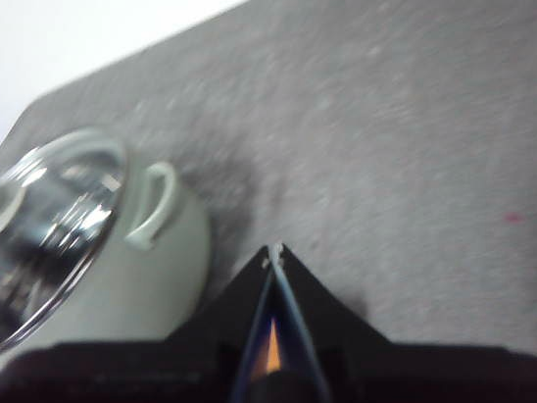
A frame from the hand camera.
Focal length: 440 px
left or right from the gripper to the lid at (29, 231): left
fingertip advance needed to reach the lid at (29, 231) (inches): 12
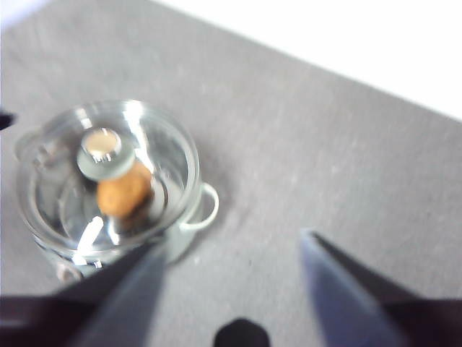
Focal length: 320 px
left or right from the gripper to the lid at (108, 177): left
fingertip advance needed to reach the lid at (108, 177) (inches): 10
